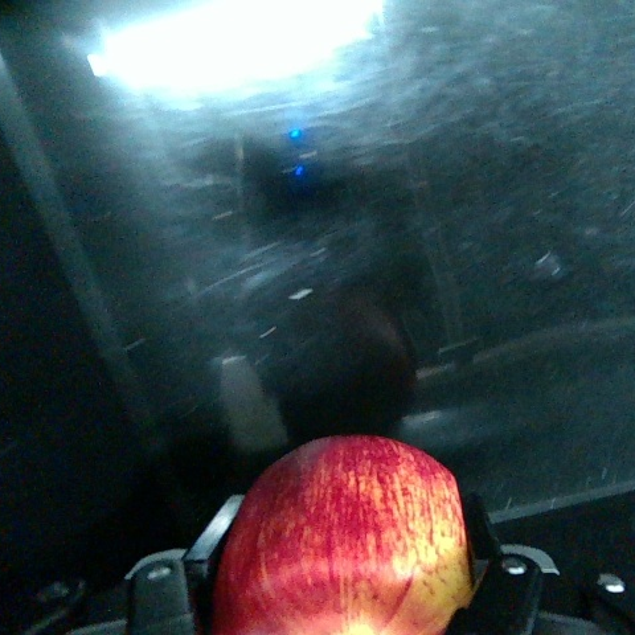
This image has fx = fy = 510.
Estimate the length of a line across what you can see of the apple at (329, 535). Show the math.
True size ≈ 5.8 cm
Edge pixels: (229, 535), (466, 535)
Size in pixels = 466 − 229 = 237 px
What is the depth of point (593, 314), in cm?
18.3
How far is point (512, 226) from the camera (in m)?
0.168
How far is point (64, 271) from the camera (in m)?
0.155
